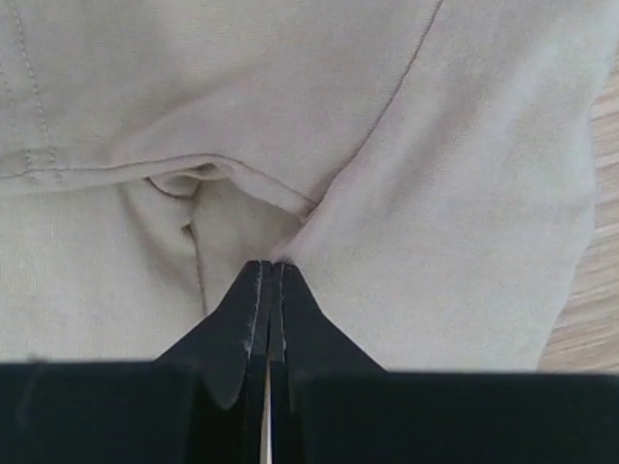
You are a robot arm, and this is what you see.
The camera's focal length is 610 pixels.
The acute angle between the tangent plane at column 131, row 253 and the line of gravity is 83 degrees.
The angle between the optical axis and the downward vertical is 24 degrees.
